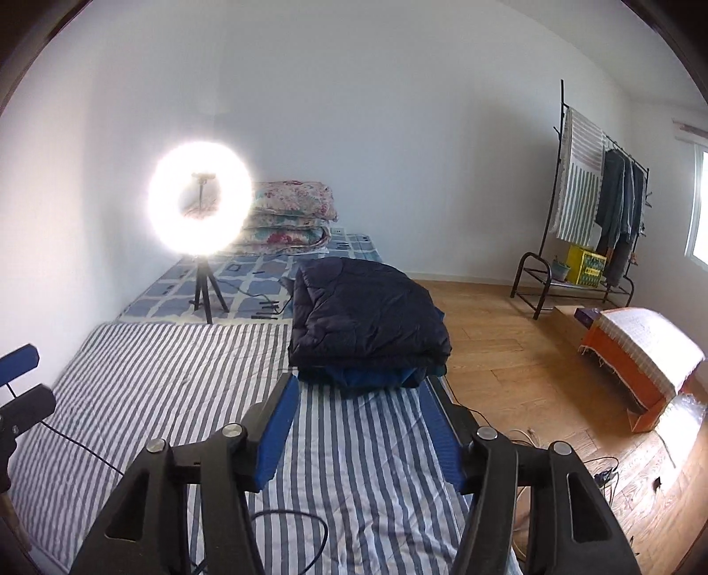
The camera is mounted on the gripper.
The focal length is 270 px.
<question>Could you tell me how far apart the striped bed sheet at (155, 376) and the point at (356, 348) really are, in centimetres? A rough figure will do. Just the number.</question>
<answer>44</answer>
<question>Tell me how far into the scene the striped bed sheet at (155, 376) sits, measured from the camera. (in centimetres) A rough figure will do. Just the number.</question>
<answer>45</answer>
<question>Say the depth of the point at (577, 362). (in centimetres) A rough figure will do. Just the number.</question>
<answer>109</answer>
